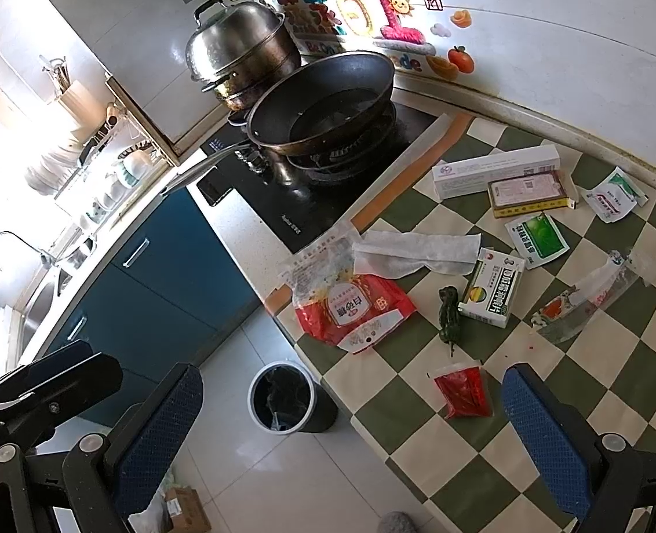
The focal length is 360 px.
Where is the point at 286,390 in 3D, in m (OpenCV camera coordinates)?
(-0.151, 0.443, 1.224)

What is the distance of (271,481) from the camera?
3.870 feet

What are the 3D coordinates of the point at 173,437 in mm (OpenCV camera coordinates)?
(-47, 51, 92)

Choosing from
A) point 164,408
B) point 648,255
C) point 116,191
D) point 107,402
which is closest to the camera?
point 164,408

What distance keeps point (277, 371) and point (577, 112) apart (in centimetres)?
111.5

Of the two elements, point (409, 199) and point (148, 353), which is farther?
point (148, 353)

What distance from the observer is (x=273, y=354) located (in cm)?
147.0

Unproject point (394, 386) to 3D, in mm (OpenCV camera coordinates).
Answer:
(87, 160, 454)

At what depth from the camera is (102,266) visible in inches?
42.66

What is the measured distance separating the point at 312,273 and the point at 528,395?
1.682ft

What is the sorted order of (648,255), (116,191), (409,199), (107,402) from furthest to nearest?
(107,402) > (116,191) > (409,199) > (648,255)

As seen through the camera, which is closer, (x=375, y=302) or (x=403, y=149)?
(x=375, y=302)

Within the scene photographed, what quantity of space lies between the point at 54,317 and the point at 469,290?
140.8cm

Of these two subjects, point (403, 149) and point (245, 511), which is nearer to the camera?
point (403, 149)

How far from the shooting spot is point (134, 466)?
0.07 meters

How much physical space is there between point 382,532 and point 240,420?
736mm

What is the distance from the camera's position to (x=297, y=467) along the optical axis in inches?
46.10

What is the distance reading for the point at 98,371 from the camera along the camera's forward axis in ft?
0.46

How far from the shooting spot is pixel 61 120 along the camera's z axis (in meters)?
0.88

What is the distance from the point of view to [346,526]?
0.99 metres

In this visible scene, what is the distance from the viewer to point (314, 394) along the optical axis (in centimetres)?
107.3

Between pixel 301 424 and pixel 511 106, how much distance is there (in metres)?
1.02

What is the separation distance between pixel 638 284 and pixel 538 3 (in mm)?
423
